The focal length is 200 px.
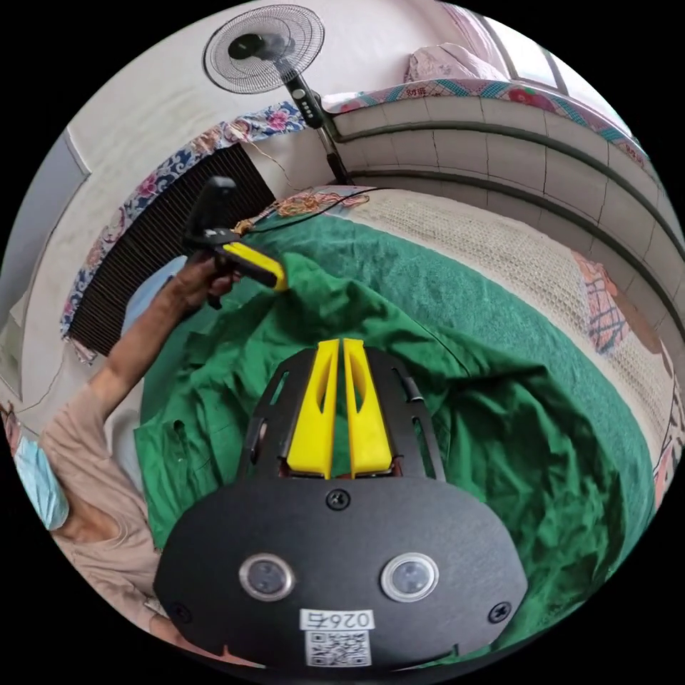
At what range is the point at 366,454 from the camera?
2.47 inches

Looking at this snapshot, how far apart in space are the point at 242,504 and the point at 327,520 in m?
0.024

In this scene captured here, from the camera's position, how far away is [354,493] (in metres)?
0.046

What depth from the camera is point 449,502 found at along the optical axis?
1.61 inches

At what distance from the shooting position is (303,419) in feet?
0.244

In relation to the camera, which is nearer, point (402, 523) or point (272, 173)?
point (402, 523)

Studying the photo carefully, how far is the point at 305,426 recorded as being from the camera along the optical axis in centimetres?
7.2

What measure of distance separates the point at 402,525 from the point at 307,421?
0.049 metres

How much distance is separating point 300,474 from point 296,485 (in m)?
0.013

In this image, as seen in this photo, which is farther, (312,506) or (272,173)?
(272,173)

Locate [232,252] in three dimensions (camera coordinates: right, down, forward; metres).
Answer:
(-0.135, -0.116, 0.203)

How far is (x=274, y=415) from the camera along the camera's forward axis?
2.97 inches

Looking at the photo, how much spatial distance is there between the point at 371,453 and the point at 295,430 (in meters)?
0.029

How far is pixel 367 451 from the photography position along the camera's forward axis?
64 millimetres

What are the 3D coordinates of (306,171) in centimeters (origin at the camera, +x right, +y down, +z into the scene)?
(-24.5, -114.8, 99.0)

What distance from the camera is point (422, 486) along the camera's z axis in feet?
0.151

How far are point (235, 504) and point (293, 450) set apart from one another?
2.7 centimetres

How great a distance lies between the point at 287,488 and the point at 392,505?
29 millimetres

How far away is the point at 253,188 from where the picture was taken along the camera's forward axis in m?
0.902

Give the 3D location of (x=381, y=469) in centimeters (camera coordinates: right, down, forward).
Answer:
(1.2, 4.0, 5.9)
